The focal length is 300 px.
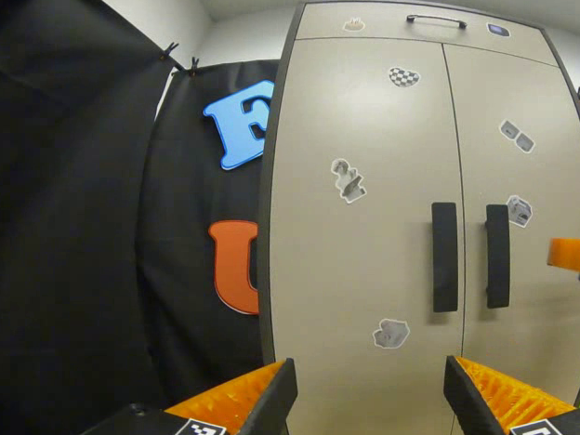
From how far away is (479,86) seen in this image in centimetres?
34.6

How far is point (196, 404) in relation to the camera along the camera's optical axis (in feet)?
0.306

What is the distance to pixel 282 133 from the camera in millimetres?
388

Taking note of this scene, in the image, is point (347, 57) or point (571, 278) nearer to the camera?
point (571, 278)

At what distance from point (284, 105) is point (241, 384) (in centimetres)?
38.3

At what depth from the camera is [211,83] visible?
39.30 inches

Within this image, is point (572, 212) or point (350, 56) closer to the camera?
point (572, 212)

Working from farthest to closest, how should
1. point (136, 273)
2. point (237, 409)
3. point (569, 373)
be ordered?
1. point (136, 273)
2. point (569, 373)
3. point (237, 409)

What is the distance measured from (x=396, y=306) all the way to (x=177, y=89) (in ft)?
3.584

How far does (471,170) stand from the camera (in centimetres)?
32.9

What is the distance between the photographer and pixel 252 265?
0.833 metres

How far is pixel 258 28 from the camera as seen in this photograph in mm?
1208

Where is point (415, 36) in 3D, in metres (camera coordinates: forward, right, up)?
(0.385, 0.179, 0.356)

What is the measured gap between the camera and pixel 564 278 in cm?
26.8

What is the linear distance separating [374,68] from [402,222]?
269mm

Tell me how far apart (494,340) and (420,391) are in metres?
0.127

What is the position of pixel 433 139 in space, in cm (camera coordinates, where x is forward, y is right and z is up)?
(34.6, 18.2, 12.1)

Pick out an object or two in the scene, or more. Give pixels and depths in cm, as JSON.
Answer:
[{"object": "thin handle", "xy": [436, 18], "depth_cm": 38.0}, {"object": "beige double-door shoe cabinet", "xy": [363, 266], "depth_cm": 34.2}]
